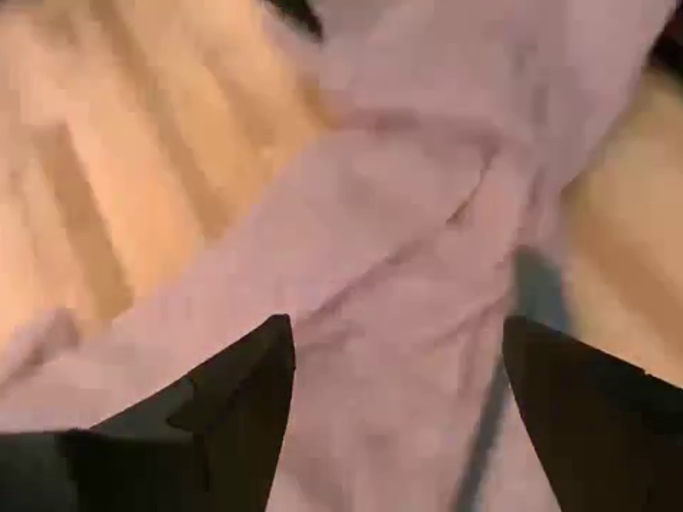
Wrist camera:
[INFO] depth at the surface at (465, 271): 262 millimetres
[INFO] straight-line distance the surface at (581, 307) to the surface at (430, 229): 97 millimetres
[INFO] the cloth seen at (445, 271) depth from viewpoint: 265 millimetres
